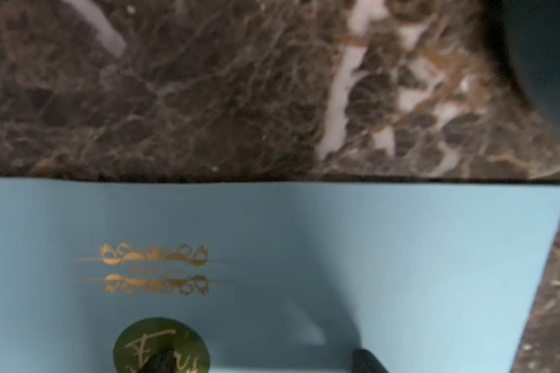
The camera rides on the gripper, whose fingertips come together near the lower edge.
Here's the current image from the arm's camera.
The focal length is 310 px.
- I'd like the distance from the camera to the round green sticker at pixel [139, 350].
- Roughly 9.2 cm from the viewpoint.
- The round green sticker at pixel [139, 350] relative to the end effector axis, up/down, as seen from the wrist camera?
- A correction of 0.6 cm up.
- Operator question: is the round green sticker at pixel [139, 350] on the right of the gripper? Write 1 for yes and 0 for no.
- 0
